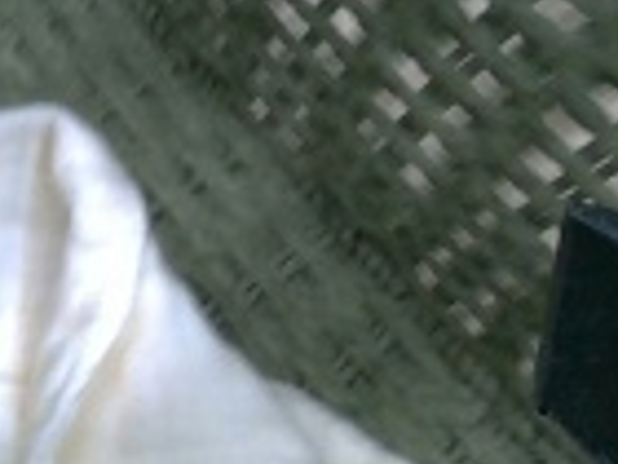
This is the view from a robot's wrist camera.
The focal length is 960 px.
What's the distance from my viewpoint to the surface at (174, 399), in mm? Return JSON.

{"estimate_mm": 160}

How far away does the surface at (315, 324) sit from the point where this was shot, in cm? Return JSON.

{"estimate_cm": 20.6}

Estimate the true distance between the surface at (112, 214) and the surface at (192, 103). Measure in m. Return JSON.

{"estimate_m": 0.066}

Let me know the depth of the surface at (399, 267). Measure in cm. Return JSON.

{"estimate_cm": 20.8}

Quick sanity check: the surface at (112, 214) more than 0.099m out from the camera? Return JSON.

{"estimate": true}

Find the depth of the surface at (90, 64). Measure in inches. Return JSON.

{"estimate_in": 8.5}

